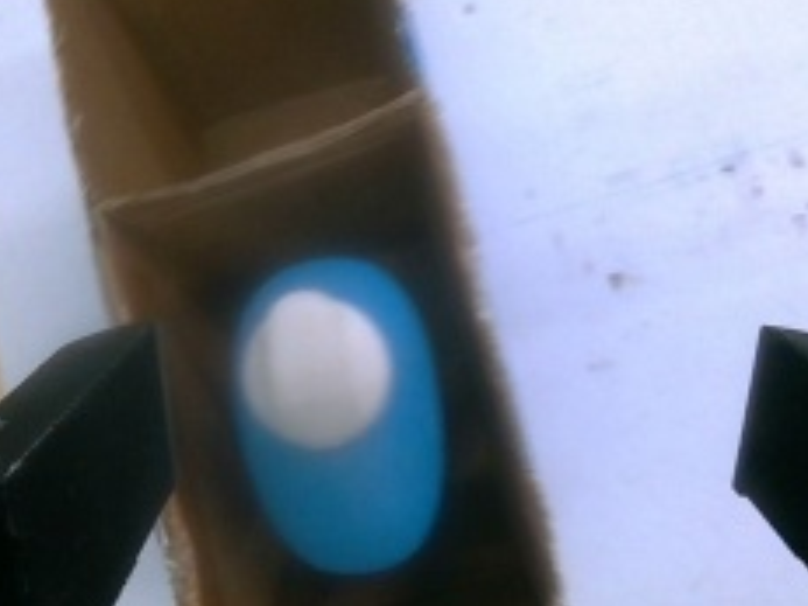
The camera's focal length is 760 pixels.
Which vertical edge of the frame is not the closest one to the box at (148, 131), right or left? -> right
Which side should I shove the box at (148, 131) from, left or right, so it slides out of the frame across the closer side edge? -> right
